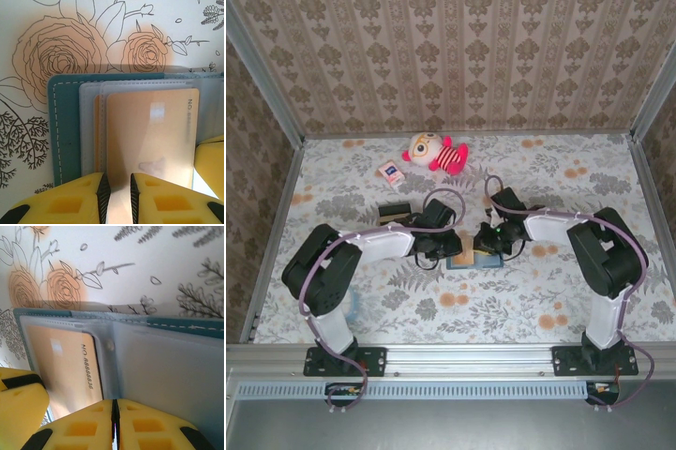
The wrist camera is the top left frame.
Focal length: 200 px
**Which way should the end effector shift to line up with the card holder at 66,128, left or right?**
left

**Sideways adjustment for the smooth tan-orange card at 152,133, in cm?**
right 1.6

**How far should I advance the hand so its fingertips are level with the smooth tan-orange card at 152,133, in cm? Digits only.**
1.4

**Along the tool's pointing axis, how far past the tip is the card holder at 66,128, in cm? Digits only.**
0.6

